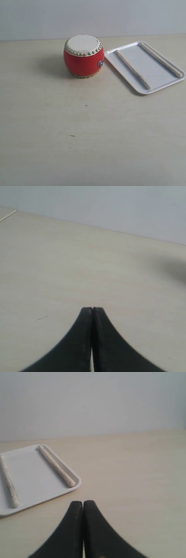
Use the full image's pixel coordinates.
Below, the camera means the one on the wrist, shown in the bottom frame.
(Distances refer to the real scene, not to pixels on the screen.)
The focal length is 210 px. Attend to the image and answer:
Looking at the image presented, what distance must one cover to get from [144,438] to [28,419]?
0.387m

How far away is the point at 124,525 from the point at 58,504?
134 millimetres

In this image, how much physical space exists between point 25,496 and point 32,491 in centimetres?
2.0

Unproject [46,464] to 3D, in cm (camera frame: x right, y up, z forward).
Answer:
(-12.4, 0.2, 55.1)

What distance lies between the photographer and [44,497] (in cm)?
43.7

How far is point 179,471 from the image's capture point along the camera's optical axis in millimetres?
533

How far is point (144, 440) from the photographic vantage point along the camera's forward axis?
688 millimetres

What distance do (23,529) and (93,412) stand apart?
43.9 centimetres

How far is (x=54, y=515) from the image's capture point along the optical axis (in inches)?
15.53

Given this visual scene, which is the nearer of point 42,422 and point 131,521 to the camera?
point 131,521

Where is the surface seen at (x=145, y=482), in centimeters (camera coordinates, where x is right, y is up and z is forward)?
(12.2, -4.0, 49.2)

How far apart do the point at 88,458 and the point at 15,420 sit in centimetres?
27.3

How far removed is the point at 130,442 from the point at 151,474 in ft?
0.597

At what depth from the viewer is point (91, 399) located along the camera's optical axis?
0.651 metres

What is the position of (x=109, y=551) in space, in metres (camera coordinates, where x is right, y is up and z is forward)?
(0.005, -0.028, 0.070)

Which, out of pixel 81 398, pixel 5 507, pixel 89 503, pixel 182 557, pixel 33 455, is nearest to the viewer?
pixel 89 503

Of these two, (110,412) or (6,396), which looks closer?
(6,396)

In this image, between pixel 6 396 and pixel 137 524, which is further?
pixel 6 396

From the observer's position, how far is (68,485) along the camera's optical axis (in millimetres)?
471

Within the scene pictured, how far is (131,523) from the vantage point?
0.384m

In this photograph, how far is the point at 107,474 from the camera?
1.692ft

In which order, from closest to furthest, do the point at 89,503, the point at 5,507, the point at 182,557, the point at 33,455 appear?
the point at 89,503, the point at 182,557, the point at 5,507, the point at 33,455

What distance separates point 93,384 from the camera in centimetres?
62.8
